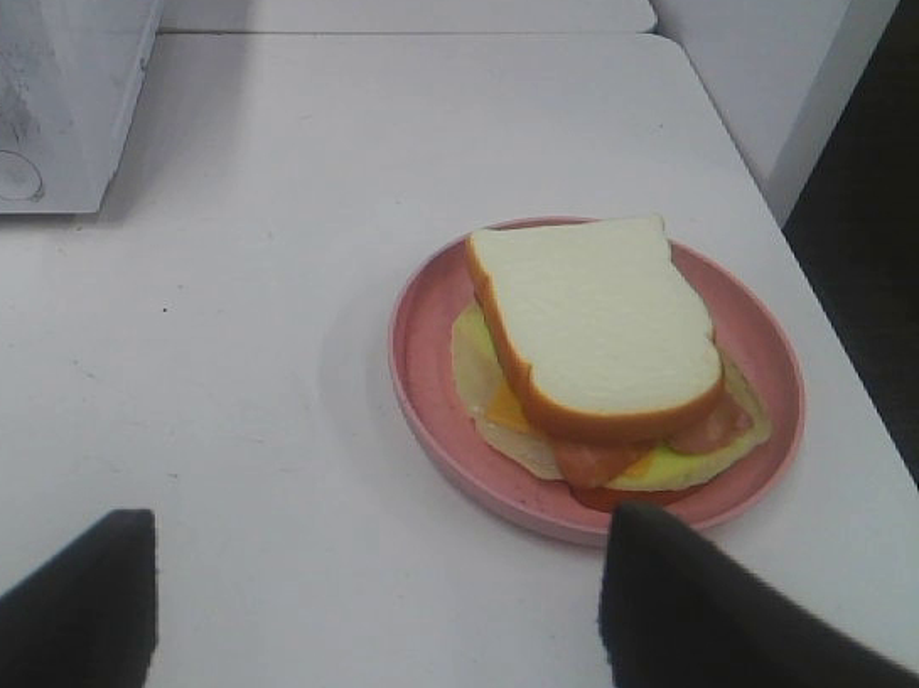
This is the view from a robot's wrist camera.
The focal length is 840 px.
gripper has to go left to reach the sandwich at (601, 329)? Answer yes or no. No
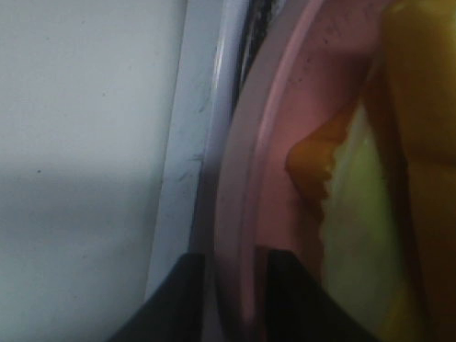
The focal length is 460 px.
gripper has to go left to reach the sandwich at (428, 194)? Answer yes or no. No
